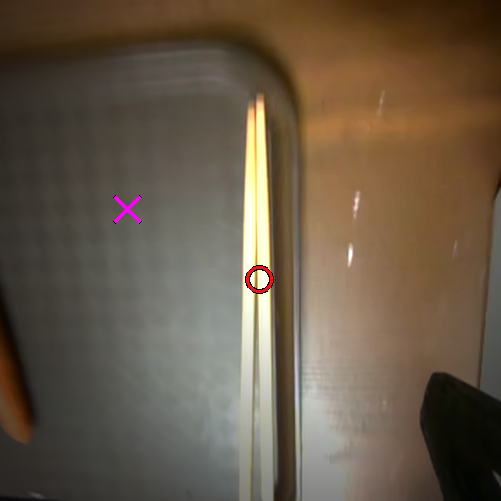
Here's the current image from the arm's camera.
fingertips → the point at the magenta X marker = 18.0cm
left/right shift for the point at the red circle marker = 3.7cm right
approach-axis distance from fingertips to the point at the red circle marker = 15.3cm
